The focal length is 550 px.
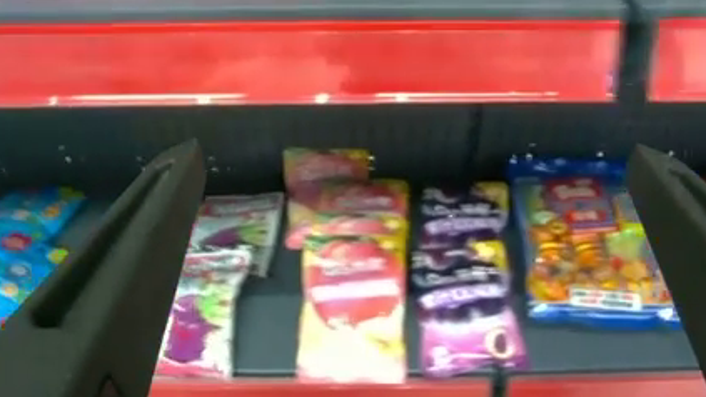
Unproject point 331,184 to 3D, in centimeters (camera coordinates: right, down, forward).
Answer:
(-2.8, -1.9, 72.3)

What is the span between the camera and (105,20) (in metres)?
0.281

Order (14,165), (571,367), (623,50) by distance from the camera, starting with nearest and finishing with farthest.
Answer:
(623,50) → (571,367) → (14,165)

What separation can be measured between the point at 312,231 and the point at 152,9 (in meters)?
0.398

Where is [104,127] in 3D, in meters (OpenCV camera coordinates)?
(-0.312, -0.090, 0.702)

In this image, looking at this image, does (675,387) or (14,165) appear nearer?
(675,387)

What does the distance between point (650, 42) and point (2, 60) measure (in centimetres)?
33.1

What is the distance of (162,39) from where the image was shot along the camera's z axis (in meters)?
0.282

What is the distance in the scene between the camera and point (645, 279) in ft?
1.966

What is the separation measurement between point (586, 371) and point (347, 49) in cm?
44.9

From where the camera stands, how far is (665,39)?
26.3 cm

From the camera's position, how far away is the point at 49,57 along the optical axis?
0.288 m

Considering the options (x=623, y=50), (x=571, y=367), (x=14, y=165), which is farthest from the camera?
(x=14, y=165)

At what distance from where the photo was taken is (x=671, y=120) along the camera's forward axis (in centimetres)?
69.6

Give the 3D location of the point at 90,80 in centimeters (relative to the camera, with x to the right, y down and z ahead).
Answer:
(-13.8, -6.2, 29.3)

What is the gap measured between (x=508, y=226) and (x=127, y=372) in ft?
2.061

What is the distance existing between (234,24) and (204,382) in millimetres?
410

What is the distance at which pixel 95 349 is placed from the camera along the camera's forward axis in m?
0.078

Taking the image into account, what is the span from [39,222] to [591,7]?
0.666 meters

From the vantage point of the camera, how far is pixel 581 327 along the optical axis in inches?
23.11

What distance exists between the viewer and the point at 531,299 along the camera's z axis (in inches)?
23.22

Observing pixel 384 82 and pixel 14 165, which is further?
pixel 14 165

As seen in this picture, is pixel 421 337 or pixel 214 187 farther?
pixel 214 187
